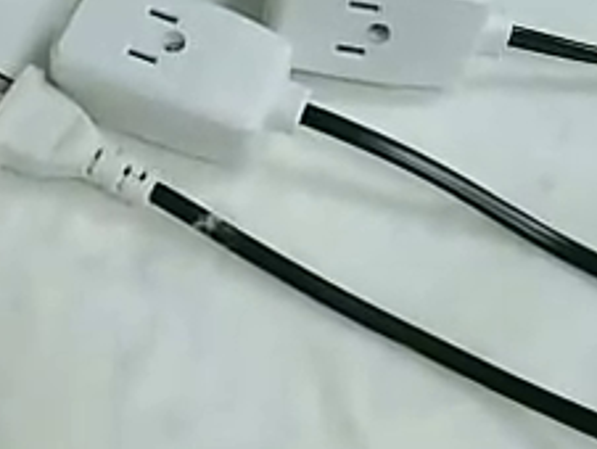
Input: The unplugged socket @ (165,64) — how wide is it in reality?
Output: Edge to edge, the unplugged socket @ (165,64) spans 3.2 centimeters.
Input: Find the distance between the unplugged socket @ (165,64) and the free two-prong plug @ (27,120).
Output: The 3D distance between the unplugged socket @ (165,64) and the free two-prong plug @ (27,120) comes to 3.2 centimeters.
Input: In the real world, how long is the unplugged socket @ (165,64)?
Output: The longest visible dimension of the unplugged socket @ (165,64) is 5.4 centimeters.
